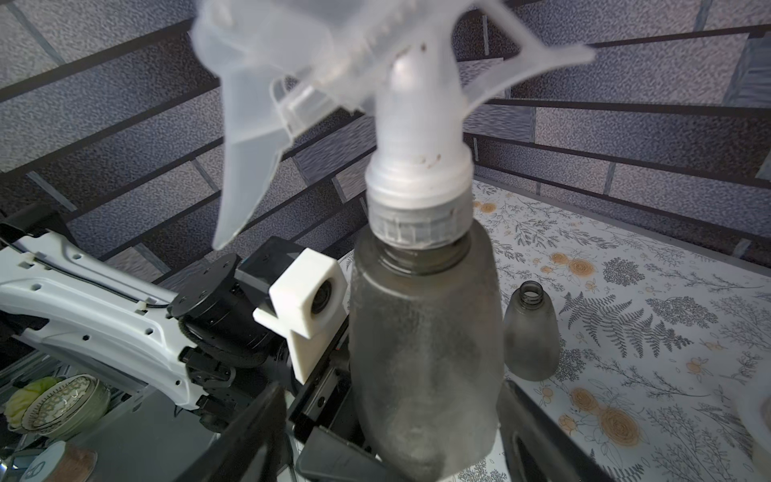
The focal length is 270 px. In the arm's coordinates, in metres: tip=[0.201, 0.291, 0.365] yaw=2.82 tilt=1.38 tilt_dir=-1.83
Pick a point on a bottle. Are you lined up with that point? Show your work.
Bottle: at (531, 332)
Spot straight below the gripper: below the image
Offset right in the image ≈ 0.116 m
Offset up in the image ≈ 0.165 m
Image right, in the arm's axes = (cos(yaw), sin(yaw)) = (cos(2.82), sin(2.82)) = (-0.949, 0.316)
Image up, in the arm's axes = (-sin(yaw), cos(yaw)) = (-0.316, -0.949)
Move = offset right × image right + offset up × image up = 0.116 × (-0.949, 0.316) + 0.165 × (-0.316, -0.949) = (-0.162, -0.120) m
Target = tip + move = (0.201, 0.291) + (-0.162, -0.120) = (0.039, 0.171) m
Length of the move = √((-0.162)² + (-0.120)²) = 0.202 m
Lined up (within 0.02 m)? 0.202 ≥ 0.02, so no
